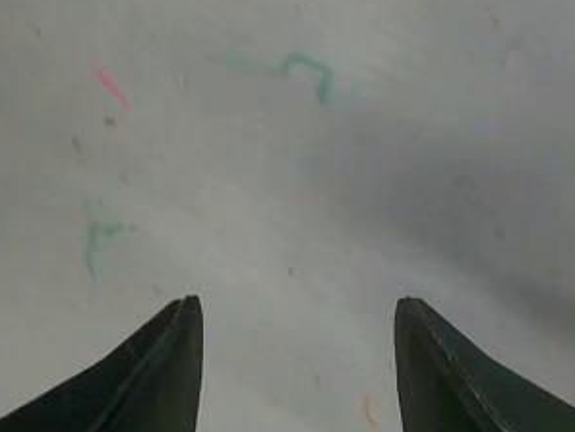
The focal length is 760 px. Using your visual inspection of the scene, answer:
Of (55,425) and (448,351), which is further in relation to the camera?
(448,351)

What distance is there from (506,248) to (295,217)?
55 millimetres

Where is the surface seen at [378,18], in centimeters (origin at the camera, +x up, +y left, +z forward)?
(4.6, -2.1, 17.3)

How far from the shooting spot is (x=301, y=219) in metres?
0.201

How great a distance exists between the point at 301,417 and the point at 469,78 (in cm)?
11.1

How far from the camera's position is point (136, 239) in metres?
0.228

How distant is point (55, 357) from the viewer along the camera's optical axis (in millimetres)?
262

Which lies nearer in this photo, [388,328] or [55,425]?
[55,425]

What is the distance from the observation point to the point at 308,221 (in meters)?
0.200

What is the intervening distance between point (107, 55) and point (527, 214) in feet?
0.392

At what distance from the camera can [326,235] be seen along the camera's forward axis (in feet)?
0.654

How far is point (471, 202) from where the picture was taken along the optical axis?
0.179 metres

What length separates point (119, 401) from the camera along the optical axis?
9.1 centimetres

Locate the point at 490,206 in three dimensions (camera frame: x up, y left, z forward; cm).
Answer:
(0.2, -4.8, 17.7)

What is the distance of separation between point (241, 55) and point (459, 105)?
0.057 metres

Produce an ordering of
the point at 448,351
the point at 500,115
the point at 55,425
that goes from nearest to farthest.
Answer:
the point at 55,425 < the point at 448,351 < the point at 500,115

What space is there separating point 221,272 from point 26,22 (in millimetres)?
92

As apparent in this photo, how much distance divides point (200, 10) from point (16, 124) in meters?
0.077

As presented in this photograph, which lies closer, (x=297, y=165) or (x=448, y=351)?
(x=448, y=351)

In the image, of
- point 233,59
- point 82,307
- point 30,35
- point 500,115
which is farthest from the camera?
point 82,307

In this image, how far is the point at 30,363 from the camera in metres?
0.268

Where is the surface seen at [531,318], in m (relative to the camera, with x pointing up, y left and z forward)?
(-0.025, -0.058, 0.182)

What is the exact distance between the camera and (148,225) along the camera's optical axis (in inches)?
8.84
